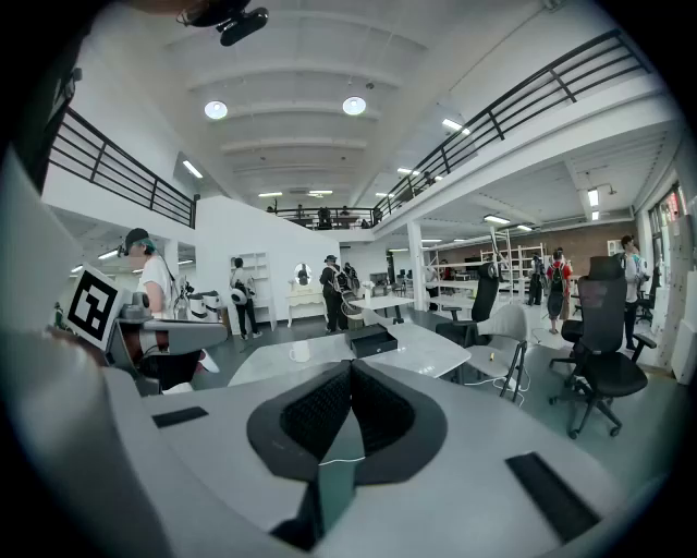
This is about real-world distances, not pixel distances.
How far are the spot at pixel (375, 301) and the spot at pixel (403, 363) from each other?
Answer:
1.53 m
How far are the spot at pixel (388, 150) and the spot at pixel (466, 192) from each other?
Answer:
3.48 m
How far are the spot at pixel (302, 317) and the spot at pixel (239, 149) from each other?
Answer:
6.33 m
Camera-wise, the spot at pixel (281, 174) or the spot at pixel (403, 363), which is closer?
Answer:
The spot at pixel (403, 363)
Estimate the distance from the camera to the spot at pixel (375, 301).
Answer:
2.23 m
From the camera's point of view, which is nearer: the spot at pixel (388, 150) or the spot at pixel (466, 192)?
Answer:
The spot at pixel (466, 192)
